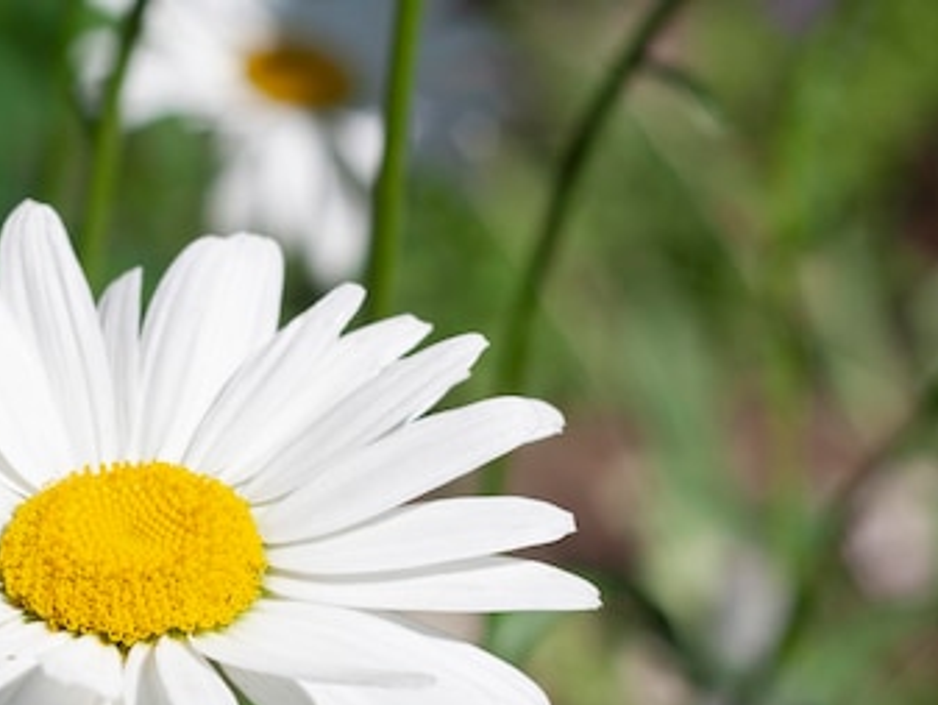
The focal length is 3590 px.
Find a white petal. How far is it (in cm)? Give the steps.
Position in the image: (449, 589)
Edge pixels: (268, 589), (594, 589)
Apparent span = 594 - 268 = 326 px
Physical span ~ 2.4 cm
Depth = focal length * physical span / apparent span = 3590 * 2.4 / 326 = 26.4 cm
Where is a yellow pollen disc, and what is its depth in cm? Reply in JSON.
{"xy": [132, 553], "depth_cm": 26.4}
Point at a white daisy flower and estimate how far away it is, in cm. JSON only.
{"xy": [146, 539], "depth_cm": 26.7}
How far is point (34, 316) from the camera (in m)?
0.281
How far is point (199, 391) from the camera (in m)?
0.287
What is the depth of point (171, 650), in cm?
26.0
